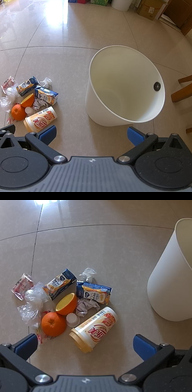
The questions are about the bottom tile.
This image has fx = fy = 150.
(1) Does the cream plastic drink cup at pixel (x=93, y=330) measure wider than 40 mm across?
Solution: Yes.
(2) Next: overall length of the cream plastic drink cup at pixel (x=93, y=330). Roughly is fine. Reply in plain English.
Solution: It's about 145 mm long.
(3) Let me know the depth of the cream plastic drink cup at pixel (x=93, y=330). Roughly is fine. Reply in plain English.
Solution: About 403 mm from the camera.
